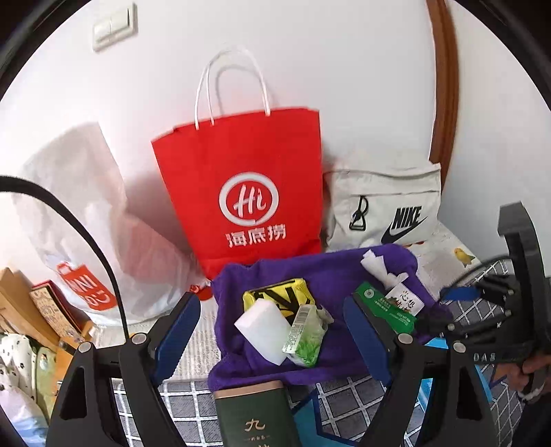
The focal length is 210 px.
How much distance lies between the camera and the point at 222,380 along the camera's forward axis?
203 millimetres

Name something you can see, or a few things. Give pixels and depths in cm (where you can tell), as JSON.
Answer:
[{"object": "white plastic bag", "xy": [86, 213]}, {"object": "green tissue pack", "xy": [305, 335], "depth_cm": 23.9}, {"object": "crumpled white tissue", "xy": [379, 268], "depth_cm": 34.0}, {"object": "yellow-and-black pouch", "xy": [276, 294], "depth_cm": 33.2}, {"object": "green sachet", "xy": [382, 308], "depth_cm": 29.8}, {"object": "cream Nike bag", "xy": [386, 213], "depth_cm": 35.6}]

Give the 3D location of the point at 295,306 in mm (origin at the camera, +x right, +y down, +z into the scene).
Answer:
(37, 102, 308)

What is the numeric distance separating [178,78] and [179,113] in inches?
2.67

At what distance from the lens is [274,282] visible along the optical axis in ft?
1.19

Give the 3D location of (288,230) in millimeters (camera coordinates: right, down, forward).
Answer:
(28, -13, 345)

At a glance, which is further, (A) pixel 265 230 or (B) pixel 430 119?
(B) pixel 430 119

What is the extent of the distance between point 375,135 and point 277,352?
49.9 cm

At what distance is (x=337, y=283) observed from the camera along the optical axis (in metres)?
0.35

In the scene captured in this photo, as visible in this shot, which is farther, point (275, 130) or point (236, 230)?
point (236, 230)

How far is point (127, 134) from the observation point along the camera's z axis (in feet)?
0.92

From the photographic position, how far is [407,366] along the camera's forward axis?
5.3 cm

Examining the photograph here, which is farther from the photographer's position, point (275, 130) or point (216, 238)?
point (216, 238)

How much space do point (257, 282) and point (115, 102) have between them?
422 millimetres

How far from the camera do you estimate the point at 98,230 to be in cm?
19.2

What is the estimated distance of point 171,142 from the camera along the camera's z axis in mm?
230

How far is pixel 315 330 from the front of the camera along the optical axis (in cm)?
24.9

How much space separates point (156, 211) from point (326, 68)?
44.8cm
